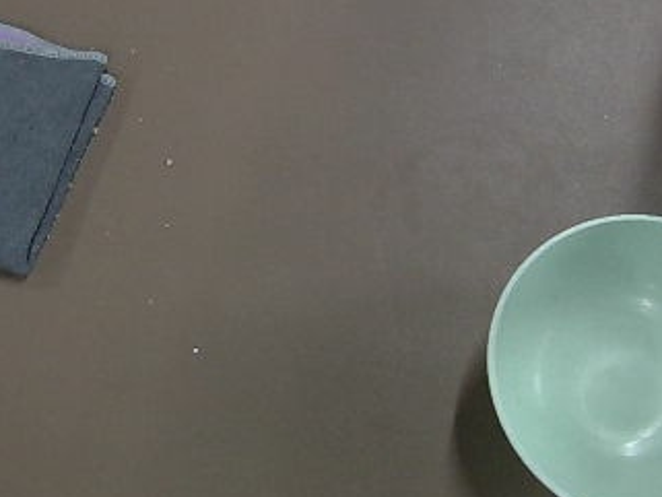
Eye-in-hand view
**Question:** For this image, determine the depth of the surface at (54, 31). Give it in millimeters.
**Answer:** 531

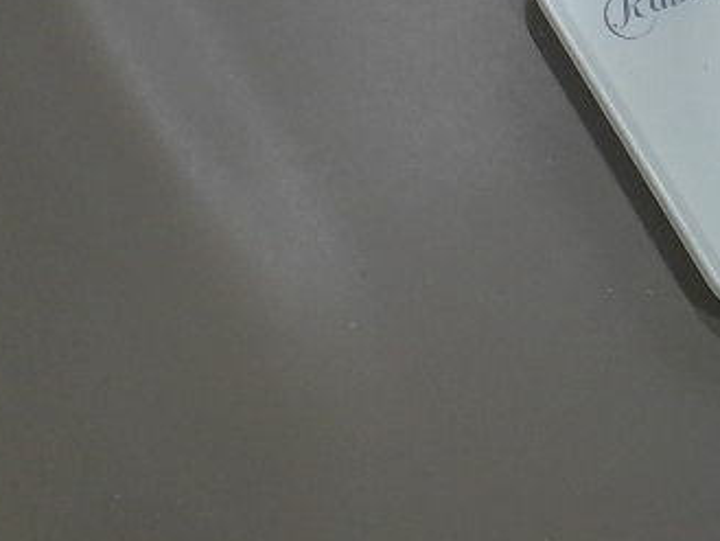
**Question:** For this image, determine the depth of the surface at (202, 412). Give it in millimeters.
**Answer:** 393

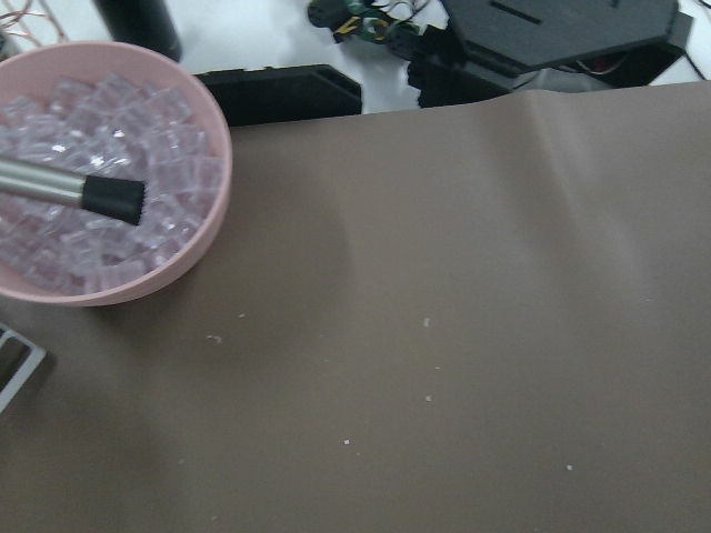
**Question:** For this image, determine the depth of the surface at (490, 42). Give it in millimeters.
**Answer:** 489

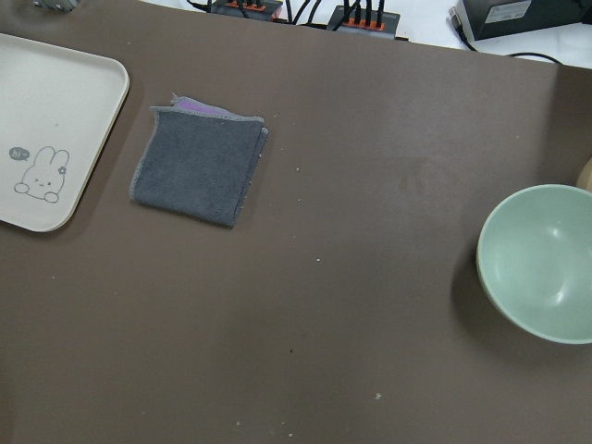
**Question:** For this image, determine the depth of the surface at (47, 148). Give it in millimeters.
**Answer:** 503

